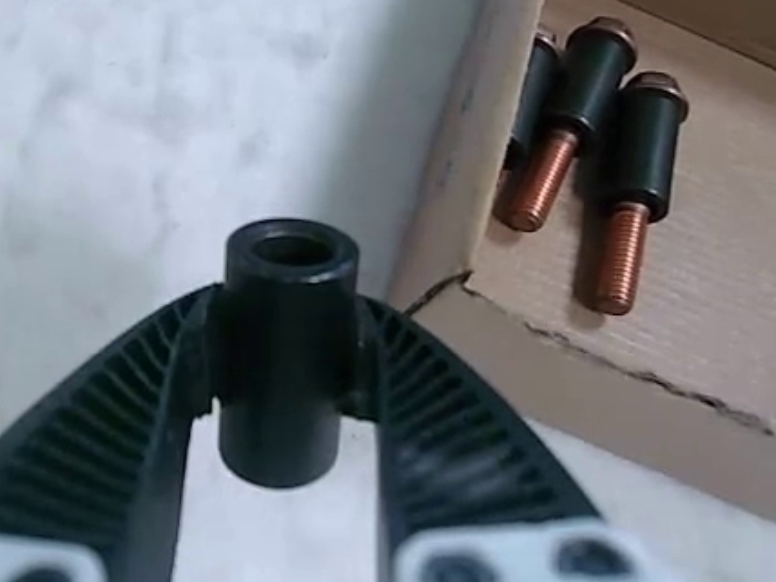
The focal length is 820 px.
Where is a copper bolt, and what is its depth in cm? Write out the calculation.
Location: (622, 260)
Opposite edges: (611, 315), (631, 204)
Size in the image = √((631 − 611)² + (315 − 204)²) = 113 px
True size ≈ 3.0 cm
Depth = focal length × true size ÷ size in the image = 820 × 3.0 ÷ 113 = 21.8 cm
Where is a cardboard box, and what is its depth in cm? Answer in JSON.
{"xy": [735, 379], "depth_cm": 21.1}
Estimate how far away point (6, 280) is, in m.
0.183
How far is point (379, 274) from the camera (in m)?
0.204
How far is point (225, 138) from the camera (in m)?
0.213
